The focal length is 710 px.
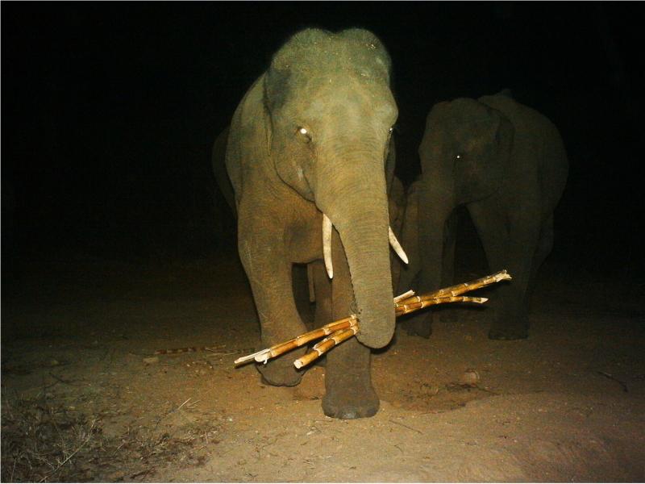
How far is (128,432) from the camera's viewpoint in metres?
4.66

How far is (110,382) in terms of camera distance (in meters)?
5.82

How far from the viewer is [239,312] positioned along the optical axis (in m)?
9.28

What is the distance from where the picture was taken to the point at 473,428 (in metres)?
4.51

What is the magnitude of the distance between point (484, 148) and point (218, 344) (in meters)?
3.92

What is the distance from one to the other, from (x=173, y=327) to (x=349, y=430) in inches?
162

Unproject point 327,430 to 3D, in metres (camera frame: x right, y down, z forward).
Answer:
(0.03, 1.25, 4.70)

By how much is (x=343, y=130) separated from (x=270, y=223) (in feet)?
4.39

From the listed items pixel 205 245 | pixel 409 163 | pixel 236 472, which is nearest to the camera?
pixel 236 472

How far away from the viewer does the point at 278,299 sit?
552cm

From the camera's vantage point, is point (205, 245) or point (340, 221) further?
point (205, 245)

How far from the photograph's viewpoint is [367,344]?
421 centimetres

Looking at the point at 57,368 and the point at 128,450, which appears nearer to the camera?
the point at 128,450

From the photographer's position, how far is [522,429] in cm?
449

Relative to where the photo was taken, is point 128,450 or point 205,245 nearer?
point 128,450

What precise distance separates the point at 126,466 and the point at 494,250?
567 centimetres

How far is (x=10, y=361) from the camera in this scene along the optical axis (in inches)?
260

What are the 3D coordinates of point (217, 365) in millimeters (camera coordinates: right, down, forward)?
(-960, 1129, 6477)

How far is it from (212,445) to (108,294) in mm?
6723

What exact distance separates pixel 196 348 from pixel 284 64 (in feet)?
10.6

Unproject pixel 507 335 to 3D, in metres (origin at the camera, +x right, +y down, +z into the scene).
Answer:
(1.99, 1.00, 7.62)

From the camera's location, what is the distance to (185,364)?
6.50 meters

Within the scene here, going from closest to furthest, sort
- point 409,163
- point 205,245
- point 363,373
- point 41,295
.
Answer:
point 363,373
point 41,295
point 205,245
point 409,163
